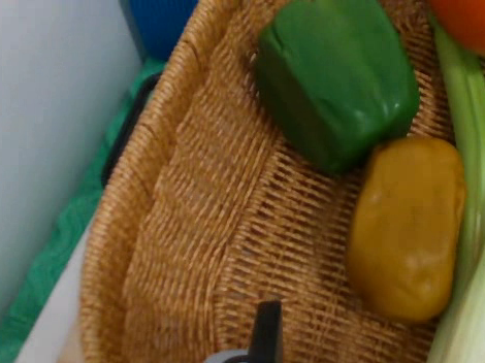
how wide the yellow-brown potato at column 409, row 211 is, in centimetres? Maybe 4.9 centimetres.
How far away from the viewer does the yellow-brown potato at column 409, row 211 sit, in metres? Roughly 0.285 metres.
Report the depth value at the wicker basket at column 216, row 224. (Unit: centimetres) 32.5 centimetres from the camera.
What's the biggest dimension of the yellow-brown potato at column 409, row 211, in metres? Approximately 0.088 metres.
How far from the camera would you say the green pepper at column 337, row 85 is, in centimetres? I'd say 29.4 centimetres.
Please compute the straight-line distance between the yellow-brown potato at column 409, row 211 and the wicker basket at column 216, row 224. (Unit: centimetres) My estimate is 10.3 centimetres.
